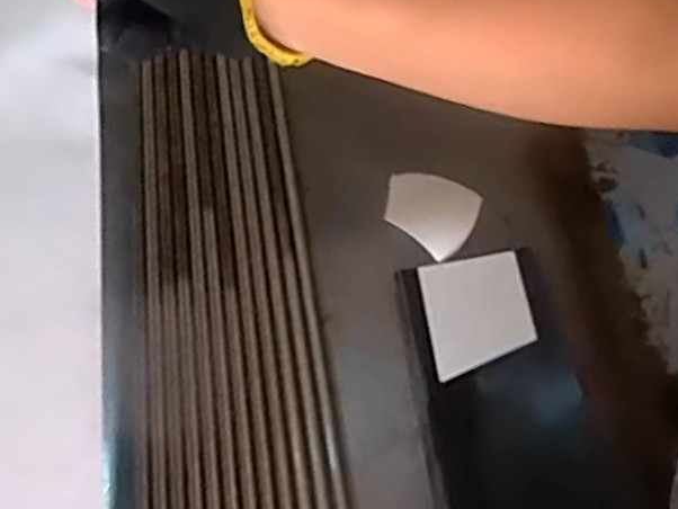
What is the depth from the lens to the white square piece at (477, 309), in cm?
53.0
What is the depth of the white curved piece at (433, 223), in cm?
56.3
